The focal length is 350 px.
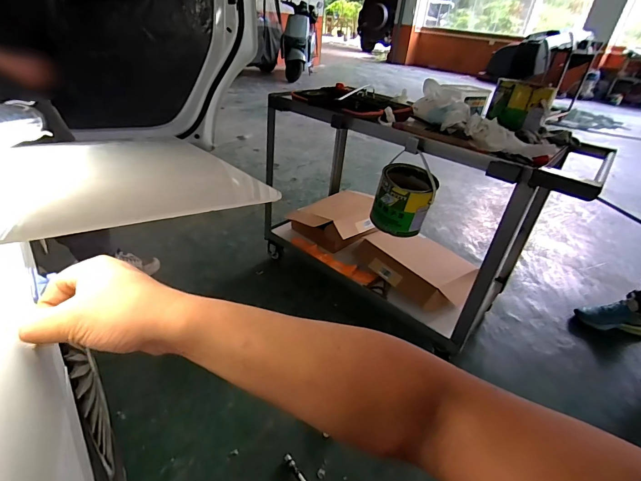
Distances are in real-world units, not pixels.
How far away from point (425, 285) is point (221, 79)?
113.3 centimetres

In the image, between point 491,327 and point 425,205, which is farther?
point 491,327

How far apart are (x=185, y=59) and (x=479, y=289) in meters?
1.281

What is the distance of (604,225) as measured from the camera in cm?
191.8

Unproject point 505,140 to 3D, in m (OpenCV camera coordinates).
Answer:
(0.459, -0.247, 0.865)

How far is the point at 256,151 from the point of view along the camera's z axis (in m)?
2.639

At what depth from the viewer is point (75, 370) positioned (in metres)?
0.571

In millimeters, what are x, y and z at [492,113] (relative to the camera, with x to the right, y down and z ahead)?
(510, -377, 1037)

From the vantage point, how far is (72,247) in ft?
4.001

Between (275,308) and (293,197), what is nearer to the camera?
(275,308)

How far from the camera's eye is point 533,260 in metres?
1.679

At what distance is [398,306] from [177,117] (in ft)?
3.668

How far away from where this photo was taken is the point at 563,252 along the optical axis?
1702 millimetres

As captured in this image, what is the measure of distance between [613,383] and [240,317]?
4.357ft

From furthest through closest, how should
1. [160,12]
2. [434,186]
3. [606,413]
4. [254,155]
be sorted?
1. [254,155]
2. [160,12]
3. [606,413]
4. [434,186]

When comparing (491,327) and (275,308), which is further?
(275,308)

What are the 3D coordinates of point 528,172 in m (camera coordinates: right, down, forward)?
(0.460, -0.150, 0.774)

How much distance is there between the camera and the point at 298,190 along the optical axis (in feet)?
7.261

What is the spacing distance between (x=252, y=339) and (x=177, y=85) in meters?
1.343

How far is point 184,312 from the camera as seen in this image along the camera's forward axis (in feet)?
0.937

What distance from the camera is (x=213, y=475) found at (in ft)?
2.731

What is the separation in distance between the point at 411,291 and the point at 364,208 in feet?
1.354

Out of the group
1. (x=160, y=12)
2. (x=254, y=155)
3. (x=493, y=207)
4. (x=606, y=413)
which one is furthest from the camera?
(x=254, y=155)
